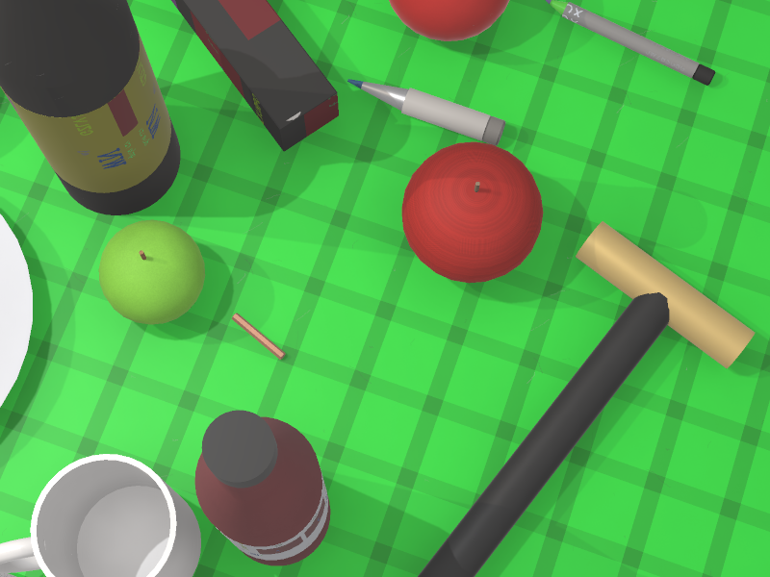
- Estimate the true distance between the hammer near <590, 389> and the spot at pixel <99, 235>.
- roughly 31 centimeters
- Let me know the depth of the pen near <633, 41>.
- roughly 85 centimeters
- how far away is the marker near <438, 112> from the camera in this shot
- roughly 83 centimeters
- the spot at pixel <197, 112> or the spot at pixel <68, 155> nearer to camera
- the spot at pixel <68, 155>
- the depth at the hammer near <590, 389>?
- roughly 78 centimeters
